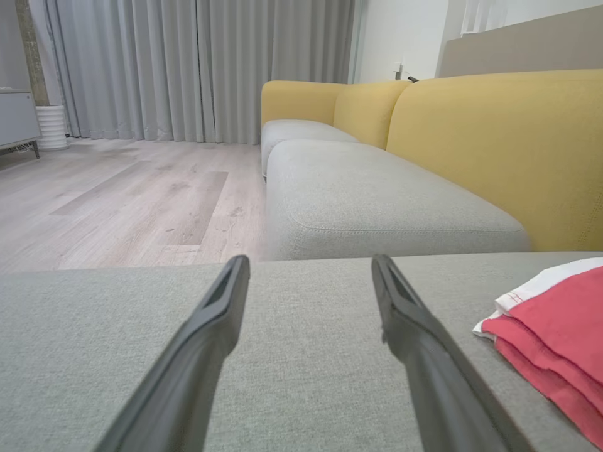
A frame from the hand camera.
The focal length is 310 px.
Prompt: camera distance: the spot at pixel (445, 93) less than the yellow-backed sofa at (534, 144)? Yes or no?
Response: no

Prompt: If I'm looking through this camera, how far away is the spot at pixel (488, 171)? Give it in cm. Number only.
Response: 84.9

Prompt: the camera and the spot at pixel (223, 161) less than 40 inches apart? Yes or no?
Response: no

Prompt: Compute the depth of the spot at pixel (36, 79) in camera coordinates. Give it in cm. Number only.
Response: 249.4

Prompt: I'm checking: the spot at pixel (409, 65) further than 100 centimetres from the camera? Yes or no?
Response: yes

